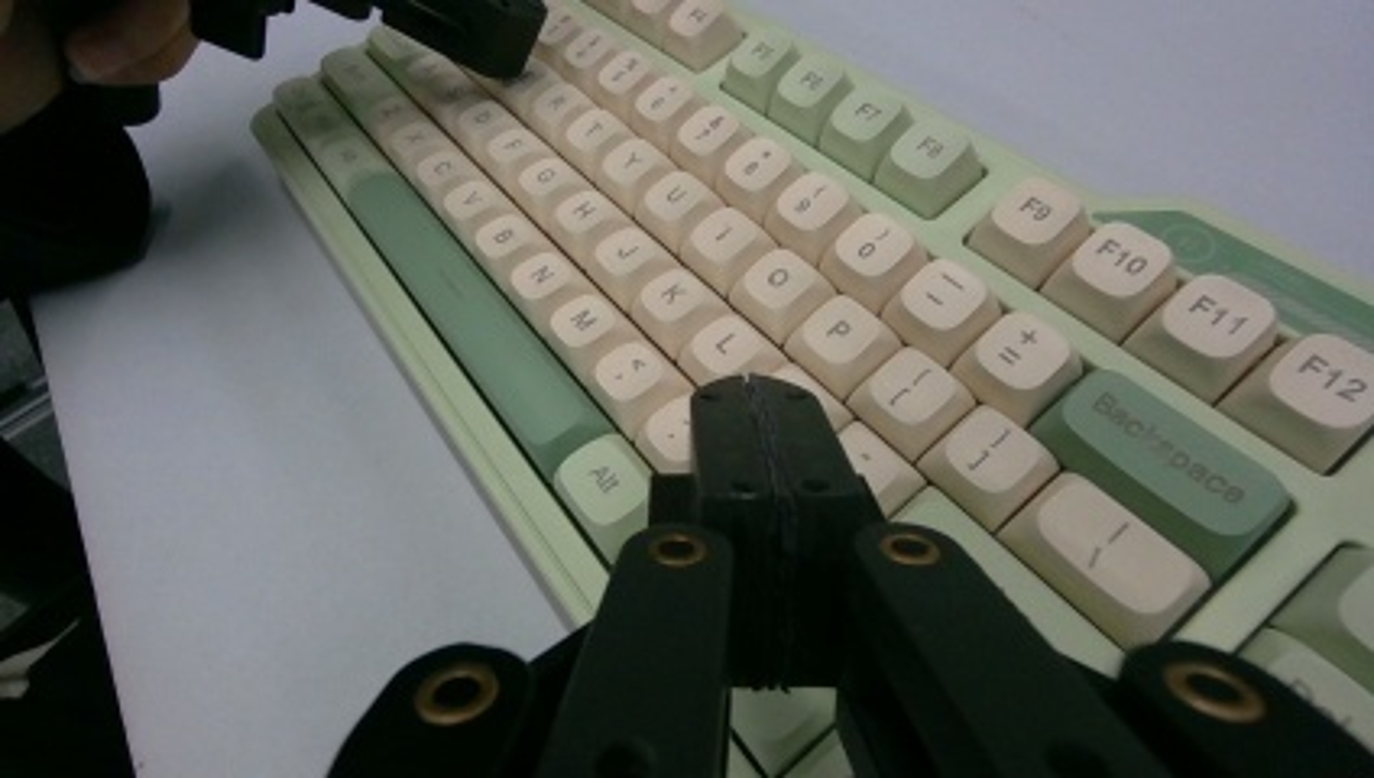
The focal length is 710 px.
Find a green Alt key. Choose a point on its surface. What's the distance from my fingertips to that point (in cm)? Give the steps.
Where the fingertips would meet: pixel (741, 429), depth ~ 11.2 cm
Green Alt key: pixel (601, 481), depth ~ 13.9 cm
Ahead = object depth - fingertip depth = 13.9 - 11.2 = 2.7 cm
Right of the fingertips ~ -2.5 cm
Down from the fingertips ~ 1.2 cm
Straight-line distance = sqrt(ahead**2 + right**2 + down**2) = sqrt(2.7**2 + (-2.5)**2 + 1.2**2) = 3.9 cm
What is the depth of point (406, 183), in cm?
20.5
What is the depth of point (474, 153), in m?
0.204
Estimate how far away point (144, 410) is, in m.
0.209
